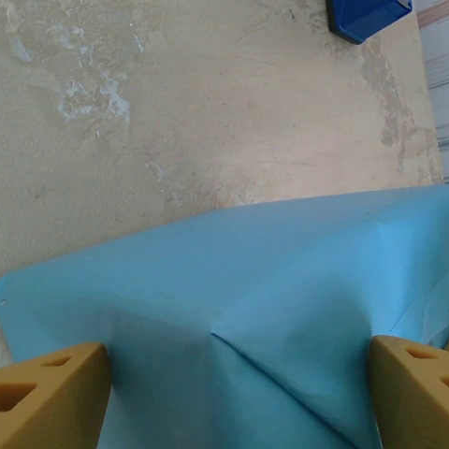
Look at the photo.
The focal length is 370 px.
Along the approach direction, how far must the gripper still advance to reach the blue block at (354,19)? Around 35.5cm to go.
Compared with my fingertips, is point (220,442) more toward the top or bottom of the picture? Point (220,442) is closer to the bottom edge than the fingertips.
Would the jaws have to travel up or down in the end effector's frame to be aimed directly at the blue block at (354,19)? The gripper should go up.
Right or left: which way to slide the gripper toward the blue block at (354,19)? Going by the photo, right.
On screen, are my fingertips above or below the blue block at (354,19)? In the 2D image, the fingertips are below the blue block at (354,19).
